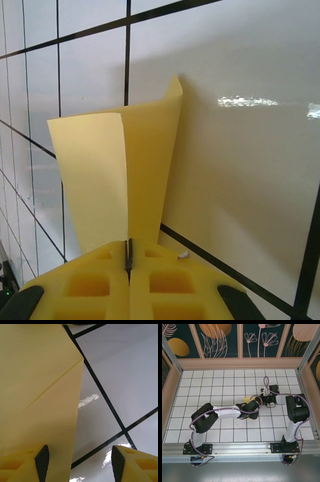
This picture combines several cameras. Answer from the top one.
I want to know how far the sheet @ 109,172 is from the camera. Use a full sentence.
From where the picture was taken, the sheet @ 109,172 is about 117 millimeters away.
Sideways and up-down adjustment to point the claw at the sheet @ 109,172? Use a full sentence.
Getting the TCP in line with the sheet @ 109,172 takes 8 millimeters to the left and 13 millimeters up.
